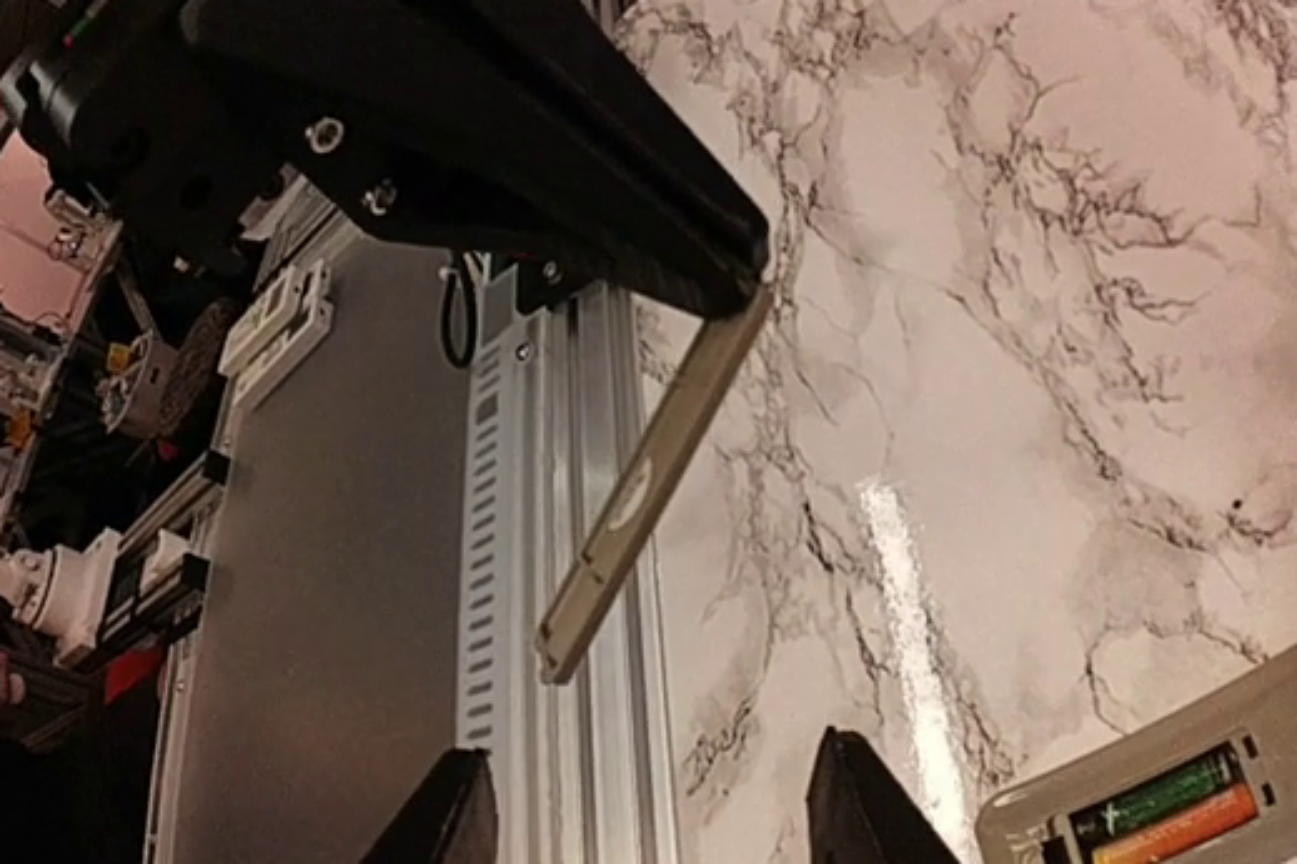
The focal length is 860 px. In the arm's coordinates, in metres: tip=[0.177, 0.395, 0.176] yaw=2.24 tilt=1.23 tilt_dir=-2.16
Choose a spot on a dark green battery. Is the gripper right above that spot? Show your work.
Dark green battery: at (1213, 772)
Where the gripper would land: (1023, 812)
Offset right in the image: about 0.050 m
Offset up in the image: about -0.003 m
Image right, in the arm's axes = (cos(yaw), sin(yaw)) = (cos(2.24), sin(2.24)) = (-0.620, 0.784)
Image up, in the arm's axes = (-sin(yaw), cos(yaw)) = (-0.784, -0.620)
Move = offset right * image right + offset up * image up = 0.050 * (-0.620, 0.784) + (-0.003) * (-0.784, -0.620) = (-0.029, 0.041) m
New position = tip + move = (0.177, 0.395) + (-0.029, 0.041) = (0.148, 0.436) m
Distance to move = sqrt((-0.029)^2 + 0.041^2) = 0.050 m
Lined up (within 0.02 m)? 0.050 >= 0.02, so no
